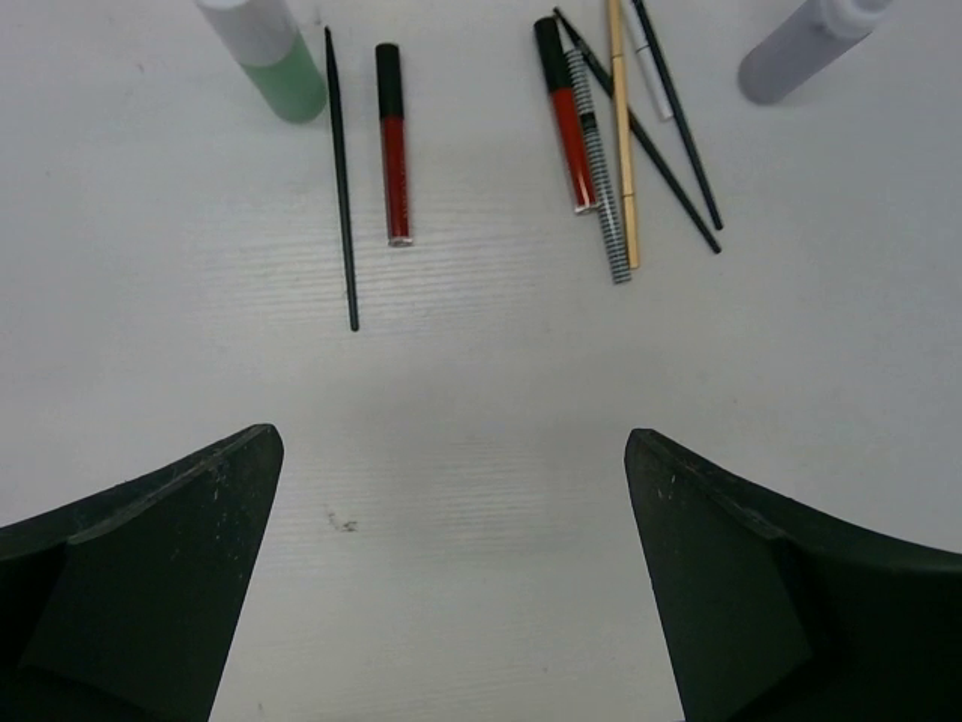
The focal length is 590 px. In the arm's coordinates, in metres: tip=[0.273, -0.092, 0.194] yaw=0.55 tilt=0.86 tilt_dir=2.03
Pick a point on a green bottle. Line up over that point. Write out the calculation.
Green bottle: at (259, 30)
Going straight down, the gripper lands at: (431, 391)
Gap right in the picture ≈ -0.068 m
Gap up in the picture ≈ 0.143 m
Picture right, in the arm's axes = (cos(yaw), sin(yaw)) = (cos(0.55), sin(0.55)) = (0.853, 0.523)
Picture up, in the arm's axes = (-sin(yaw), cos(yaw)) = (-0.523, 0.853)
Move = gap right × picture right + gap up × picture up = -0.068 × (0.853, 0.523) + 0.143 × (-0.523, 0.853) = (-0.133, 0.086) m
Target = tip + move = (0.273, -0.092) + (-0.133, 0.086) = (0.140, -0.006) m
Length of the move = √((-0.133)² + 0.086²) = 0.158 m
Lined up before the move (within 0.02 m)? 0.158 ≥ 0.02, so no
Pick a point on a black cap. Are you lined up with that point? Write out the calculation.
Black cap: at (388, 53)
Going straight down, the gripper lands at: (431, 391)
Gap right in the picture ≈ -0.023 m
Gap up in the picture ≈ 0.176 m
Picture right, in the arm's axes = (cos(yaw), sin(yaw)) = (cos(0.55), sin(0.55)) = (0.853, 0.523)
Picture up, in the arm's axes = (-sin(yaw), cos(yaw)) = (-0.523, 0.853)
Move = gap right × picture right + gap up × picture up = -0.023 × (0.853, 0.523) + 0.176 × (-0.523, 0.853) = (-0.112, 0.138) m
Target = tip + move = (0.273, -0.092) + (-0.112, 0.138) = (0.161, 0.046) m
Length of the move = √((-0.112)² + 0.138²) = 0.178 m
Lined up (within 0.02 m)? 0.178 ≥ 0.02, so no
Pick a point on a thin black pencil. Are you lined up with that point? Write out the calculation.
Thin black pencil: at (603, 75)
Going straight down, the gripper lands at: (431, 391)
Gap right in the picture ≈ 0.093 m
Gap up in the picture ≈ 0.173 m
Picture right, in the arm's axes = (cos(yaw), sin(yaw)) = (cos(0.55), sin(0.55)) = (0.853, 0.523)
Picture up, in the arm's axes = (-sin(yaw), cos(yaw)) = (-0.523, 0.853)
Move = gap right × picture right + gap up × picture up = 0.093 × (0.853, 0.523) + 0.173 × (-0.523, 0.853) = (-0.011, 0.196) m
Target = tip + move = (0.273, -0.092) + (-0.011, 0.196) = (0.262, 0.104) m
Length of the move = √((-0.011)² + 0.196²) = 0.196 m
Lined up (within 0.02 m)? 0.196 ≥ 0.02, so no
